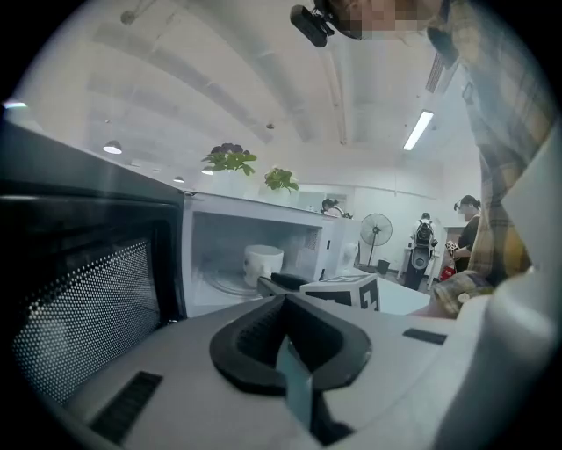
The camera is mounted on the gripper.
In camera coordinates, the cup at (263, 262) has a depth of 0.30 m.
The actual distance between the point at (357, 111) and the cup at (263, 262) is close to 3.64 m.
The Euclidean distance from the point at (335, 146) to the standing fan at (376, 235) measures 2.87 m.
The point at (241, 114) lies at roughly 2.89 m from the camera.
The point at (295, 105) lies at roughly 2.46 m from the camera.
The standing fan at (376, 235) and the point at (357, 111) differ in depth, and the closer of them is the point at (357, 111).
